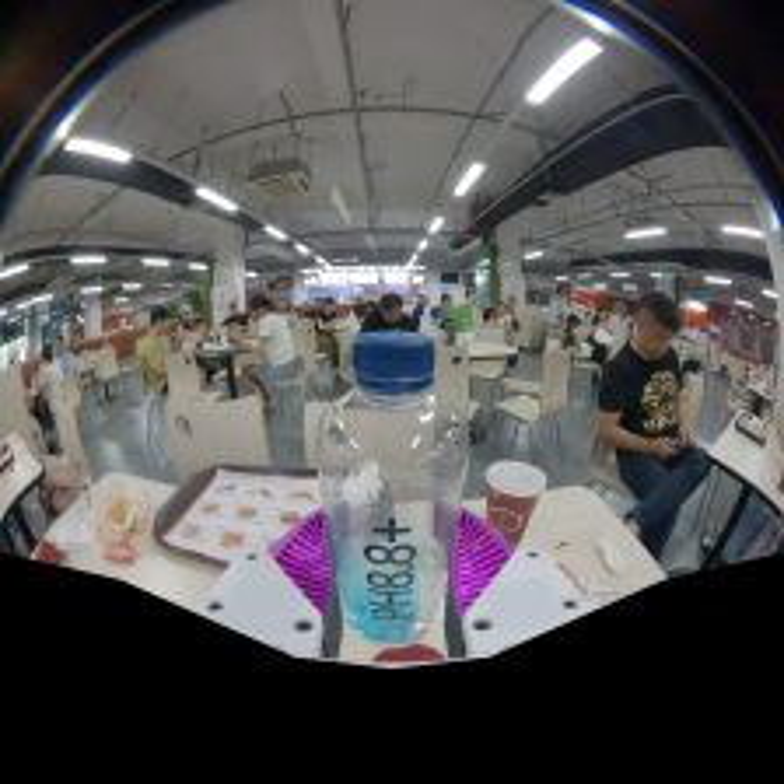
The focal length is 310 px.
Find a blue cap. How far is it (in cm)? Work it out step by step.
Pixel: (386, 362)
Edge pixels: (393, 334), (393, 393)
Apparent size = 393 − 334 = 59 px
Physical size ≈ 1.8 cm
Distance = focal length × physical size / apparent size = 310 × 1.8 / 59 = 9.5 cm
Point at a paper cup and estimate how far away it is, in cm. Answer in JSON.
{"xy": [512, 488], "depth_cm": 37.6}
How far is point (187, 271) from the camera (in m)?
6.008
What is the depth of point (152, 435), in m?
2.390
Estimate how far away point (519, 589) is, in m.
0.071
